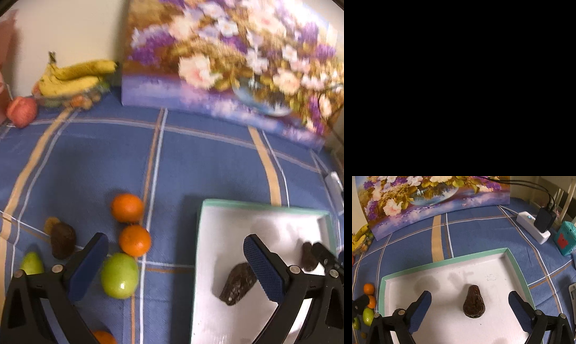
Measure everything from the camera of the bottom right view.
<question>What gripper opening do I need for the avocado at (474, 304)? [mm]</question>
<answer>My estimate is 30 mm.</answer>
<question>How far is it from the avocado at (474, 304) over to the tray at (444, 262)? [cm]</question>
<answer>It comes to 9.3 cm.</answer>
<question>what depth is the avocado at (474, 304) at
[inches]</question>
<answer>Looks like 5.3 in.</answer>
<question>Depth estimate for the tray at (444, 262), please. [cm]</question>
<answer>Estimated at 18.1 cm.</answer>
